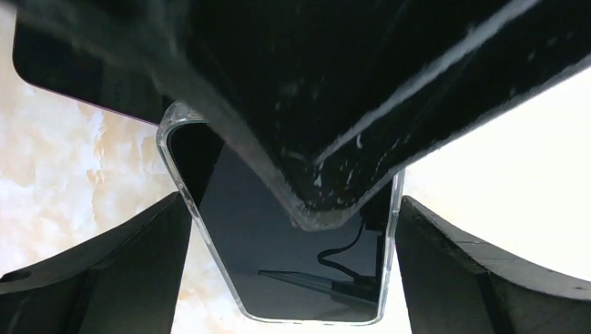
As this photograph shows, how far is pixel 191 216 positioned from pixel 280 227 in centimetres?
3.3

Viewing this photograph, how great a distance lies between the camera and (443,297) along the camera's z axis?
9.9cm

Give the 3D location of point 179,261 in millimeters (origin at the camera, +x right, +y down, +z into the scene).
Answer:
(-39, 32, 133)

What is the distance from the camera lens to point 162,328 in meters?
0.116

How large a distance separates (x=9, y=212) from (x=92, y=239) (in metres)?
0.160

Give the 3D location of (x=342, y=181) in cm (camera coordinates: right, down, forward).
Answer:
(1.0, 0.3, 8.3)

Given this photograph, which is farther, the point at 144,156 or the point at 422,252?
the point at 144,156

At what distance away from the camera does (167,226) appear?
0.118 meters

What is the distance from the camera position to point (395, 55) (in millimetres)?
58

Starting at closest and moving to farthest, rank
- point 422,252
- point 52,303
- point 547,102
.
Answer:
point 52,303 < point 422,252 < point 547,102

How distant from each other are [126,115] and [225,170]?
0.301 ft

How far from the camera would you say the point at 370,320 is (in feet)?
0.655

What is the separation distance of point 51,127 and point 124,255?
146 millimetres

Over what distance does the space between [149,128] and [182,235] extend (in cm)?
8.3

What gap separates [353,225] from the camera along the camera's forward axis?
138 mm

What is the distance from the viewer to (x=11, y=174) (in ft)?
0.683

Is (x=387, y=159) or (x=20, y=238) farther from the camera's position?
(x=20, y=238)

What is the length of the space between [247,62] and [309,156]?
0.025 m

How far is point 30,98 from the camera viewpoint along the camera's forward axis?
0.639 feet

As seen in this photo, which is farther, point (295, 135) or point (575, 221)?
point (575, 221)

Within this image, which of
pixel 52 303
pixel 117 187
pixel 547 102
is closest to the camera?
pixel 52 303

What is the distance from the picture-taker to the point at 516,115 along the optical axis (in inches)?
7.42

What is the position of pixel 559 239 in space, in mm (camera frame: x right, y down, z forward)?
(138, 38, 207)
